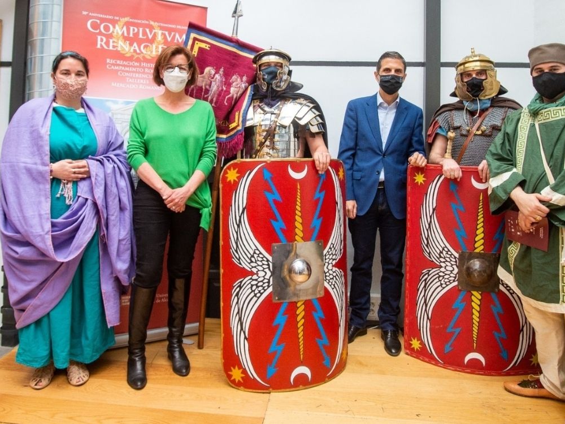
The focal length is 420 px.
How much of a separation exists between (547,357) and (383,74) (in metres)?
1.54

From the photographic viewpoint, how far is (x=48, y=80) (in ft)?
7.81

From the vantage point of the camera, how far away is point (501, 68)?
8.67ft

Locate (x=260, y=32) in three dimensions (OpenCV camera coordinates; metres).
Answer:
(-0.15, -1.19, 2.79)

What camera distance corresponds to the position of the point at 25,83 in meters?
2.57

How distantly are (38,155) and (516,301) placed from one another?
228 cm

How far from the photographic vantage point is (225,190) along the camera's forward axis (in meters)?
1.83

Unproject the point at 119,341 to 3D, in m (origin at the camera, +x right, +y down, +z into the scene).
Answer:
(-0.89, 0.71, 2.35)

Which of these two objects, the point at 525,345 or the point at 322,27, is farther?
the point at 322,27

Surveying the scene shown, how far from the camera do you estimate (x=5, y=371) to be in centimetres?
213

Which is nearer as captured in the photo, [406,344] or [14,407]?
[14,407]

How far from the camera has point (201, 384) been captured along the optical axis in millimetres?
1943

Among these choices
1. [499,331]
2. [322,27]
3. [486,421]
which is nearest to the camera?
[486,421]

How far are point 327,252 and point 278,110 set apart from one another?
0.79 metres

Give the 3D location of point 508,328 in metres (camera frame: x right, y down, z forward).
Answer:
(1.08, 0.56, 1.93)

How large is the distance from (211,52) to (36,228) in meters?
1.23

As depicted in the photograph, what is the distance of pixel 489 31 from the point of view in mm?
2649

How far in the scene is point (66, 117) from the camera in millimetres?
1964

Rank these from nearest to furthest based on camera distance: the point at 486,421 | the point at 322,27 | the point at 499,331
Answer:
the point at 486,421
the point at 499,331
the point at 322,27

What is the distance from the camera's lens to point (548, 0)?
244cm

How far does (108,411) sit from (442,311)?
1.55 m

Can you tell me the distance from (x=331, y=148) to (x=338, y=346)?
137 cm

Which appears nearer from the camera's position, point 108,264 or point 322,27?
point 108,264
